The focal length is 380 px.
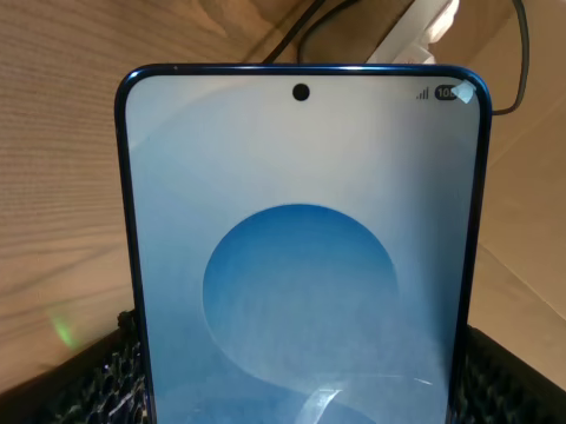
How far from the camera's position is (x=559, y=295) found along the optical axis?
0.681 meters

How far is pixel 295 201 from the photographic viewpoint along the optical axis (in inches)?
3.16

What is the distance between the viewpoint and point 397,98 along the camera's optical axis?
7.4 cm

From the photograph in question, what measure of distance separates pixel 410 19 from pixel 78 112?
307 mm

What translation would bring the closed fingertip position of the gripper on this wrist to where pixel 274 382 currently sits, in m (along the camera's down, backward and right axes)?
(0.006, 0.005, -0.006)

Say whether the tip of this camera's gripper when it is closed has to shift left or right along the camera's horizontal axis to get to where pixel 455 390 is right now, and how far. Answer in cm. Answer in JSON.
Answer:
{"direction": "right", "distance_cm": 3.6}

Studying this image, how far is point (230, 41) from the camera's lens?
0.225m

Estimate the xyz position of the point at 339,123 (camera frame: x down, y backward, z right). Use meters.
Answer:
(-0.018, -0.076, 0.011)

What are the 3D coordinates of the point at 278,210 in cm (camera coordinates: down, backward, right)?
(0.0, -8.1, -0.1)

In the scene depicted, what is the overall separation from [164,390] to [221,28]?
18.7 cm

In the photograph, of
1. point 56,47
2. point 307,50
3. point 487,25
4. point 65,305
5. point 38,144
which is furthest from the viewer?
point 487,25

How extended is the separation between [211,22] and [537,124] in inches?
27.75

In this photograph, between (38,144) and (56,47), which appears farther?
(38,144)

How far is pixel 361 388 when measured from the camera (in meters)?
0.089

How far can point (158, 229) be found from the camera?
83 millimetres

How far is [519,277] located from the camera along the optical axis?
28.09 inches

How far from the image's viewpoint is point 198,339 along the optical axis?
8.9 cm

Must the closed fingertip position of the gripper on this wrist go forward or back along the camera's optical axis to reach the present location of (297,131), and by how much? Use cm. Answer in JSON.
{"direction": "back", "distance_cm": 1.8}

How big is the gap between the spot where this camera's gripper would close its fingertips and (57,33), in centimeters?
15.1

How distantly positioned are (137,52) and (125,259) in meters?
0.199

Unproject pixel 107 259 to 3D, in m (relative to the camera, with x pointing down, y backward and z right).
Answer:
(0.038, -0.313, -0.139)

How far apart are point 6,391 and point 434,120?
437 millimetres

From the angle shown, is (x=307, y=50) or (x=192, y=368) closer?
(x=192, y=368)

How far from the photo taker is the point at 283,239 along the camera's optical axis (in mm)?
82

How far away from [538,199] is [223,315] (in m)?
0.782

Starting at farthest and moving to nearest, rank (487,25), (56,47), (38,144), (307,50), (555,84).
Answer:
(555,84) > (487,25) > (307,50) > (38,144) > (56,47)

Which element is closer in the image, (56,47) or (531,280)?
(56,47)
